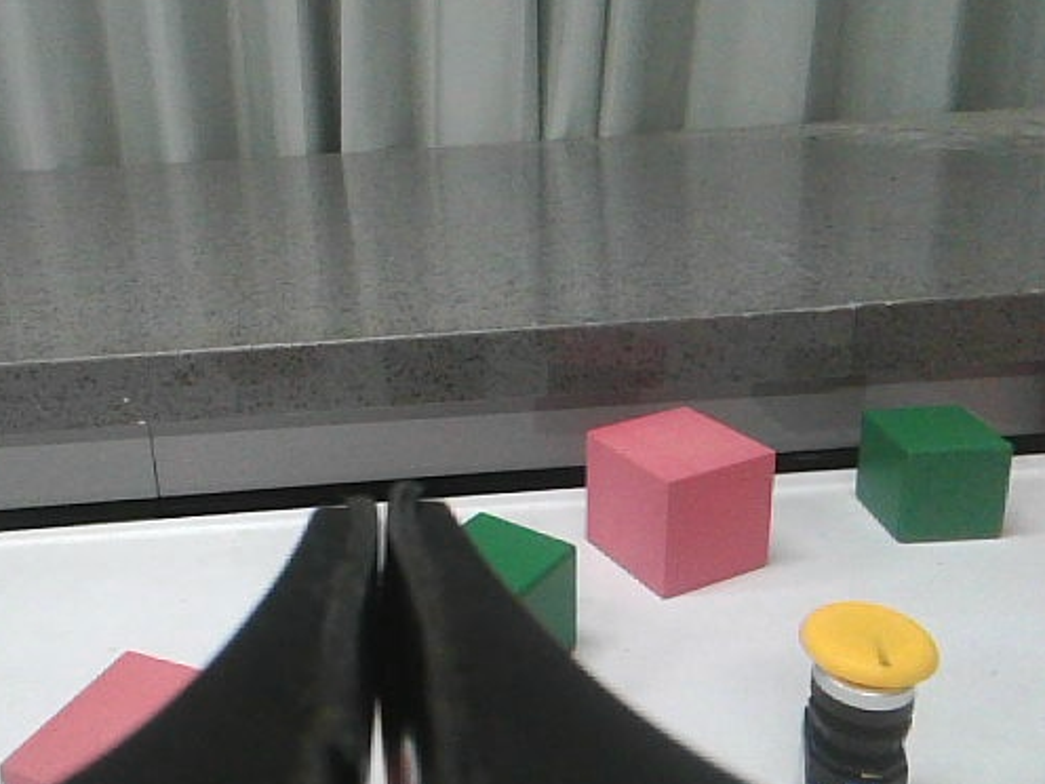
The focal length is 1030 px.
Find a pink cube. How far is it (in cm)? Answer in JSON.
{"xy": [679, 483], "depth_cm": 44.8}
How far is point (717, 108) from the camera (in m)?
1.19
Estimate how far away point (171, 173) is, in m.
1.07
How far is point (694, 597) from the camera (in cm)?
46.5
